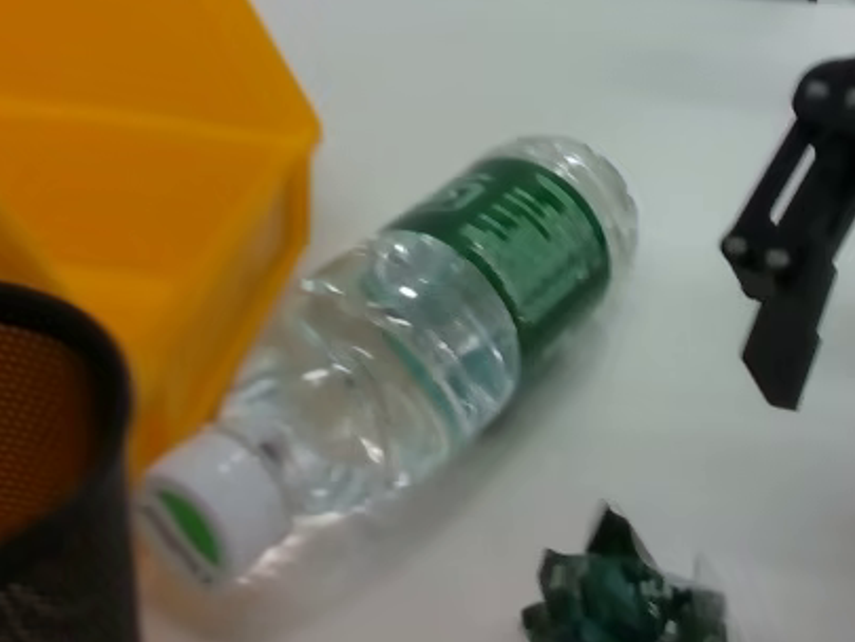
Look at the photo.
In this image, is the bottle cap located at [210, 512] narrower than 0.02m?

no

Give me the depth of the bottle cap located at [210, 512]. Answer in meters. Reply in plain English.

Somewhere near 0.276m.

